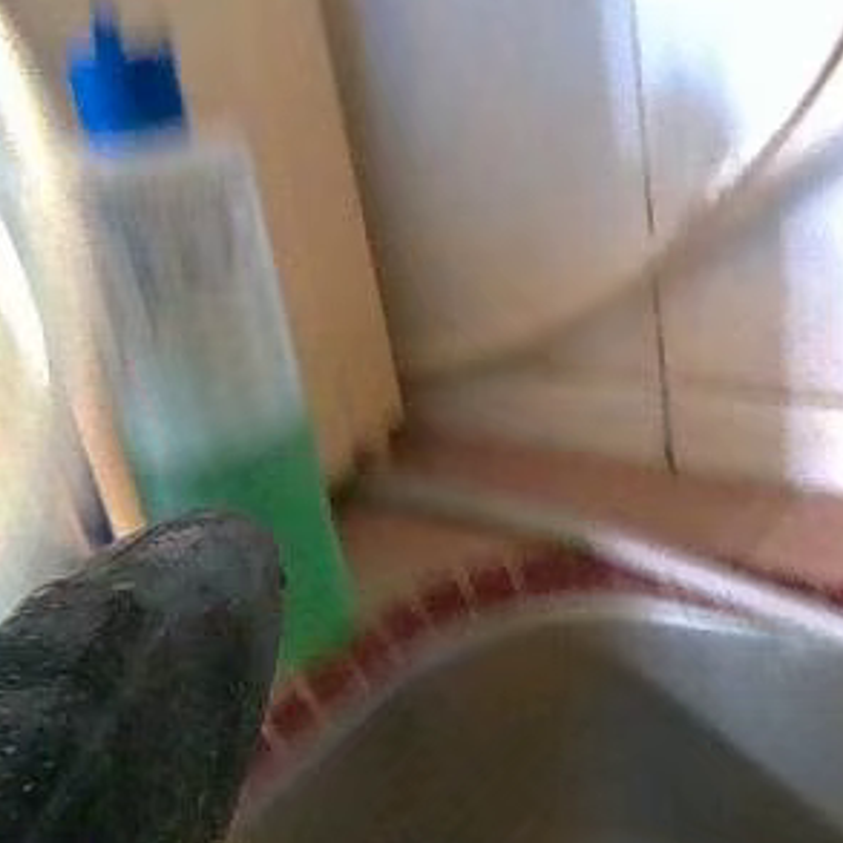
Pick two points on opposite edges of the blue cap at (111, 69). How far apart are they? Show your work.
Real span ≈ 3.0 cm
Opposite edges: (69, 75), (174, 61)
Span in pixels = sqrt((174 - 69)^2 + (75 - 61)^2) = 106 px
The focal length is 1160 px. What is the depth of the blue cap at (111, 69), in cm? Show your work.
Depth = focal length * real span / span in pixels = 1160 * 3.0 / 106 = 32.8 cm
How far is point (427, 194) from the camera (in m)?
0.496
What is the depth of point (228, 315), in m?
0.339
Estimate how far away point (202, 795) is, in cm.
7.8
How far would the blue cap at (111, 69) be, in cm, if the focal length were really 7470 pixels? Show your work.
Depth = focal length * real span / span in pixels = 7470 * 3.0 / 106 = 211.4 cm
